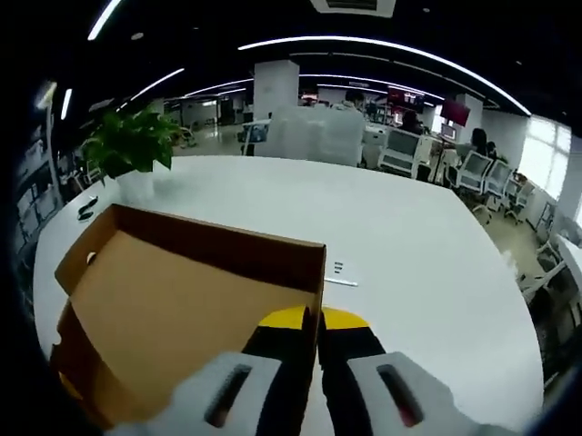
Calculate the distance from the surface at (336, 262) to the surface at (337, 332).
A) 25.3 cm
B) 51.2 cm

A

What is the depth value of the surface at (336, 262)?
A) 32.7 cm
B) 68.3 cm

A

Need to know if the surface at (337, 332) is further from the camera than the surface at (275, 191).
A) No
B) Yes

A

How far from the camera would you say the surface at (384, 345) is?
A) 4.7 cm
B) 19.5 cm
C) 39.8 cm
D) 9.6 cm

B

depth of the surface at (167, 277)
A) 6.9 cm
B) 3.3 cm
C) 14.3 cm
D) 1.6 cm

C

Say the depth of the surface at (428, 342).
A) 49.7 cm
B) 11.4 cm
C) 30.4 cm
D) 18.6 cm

D

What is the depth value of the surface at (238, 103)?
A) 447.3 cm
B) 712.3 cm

A

